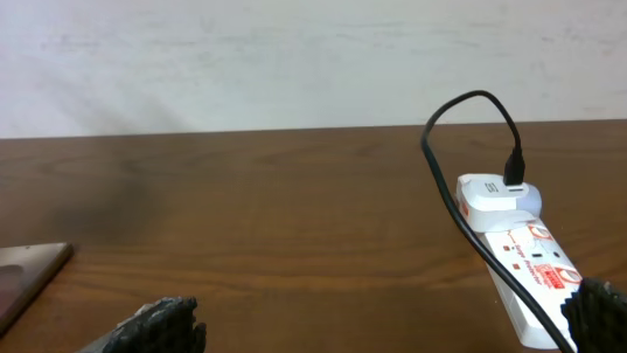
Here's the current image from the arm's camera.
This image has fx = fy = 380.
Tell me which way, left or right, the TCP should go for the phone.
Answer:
left
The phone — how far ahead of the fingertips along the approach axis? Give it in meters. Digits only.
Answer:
0.209
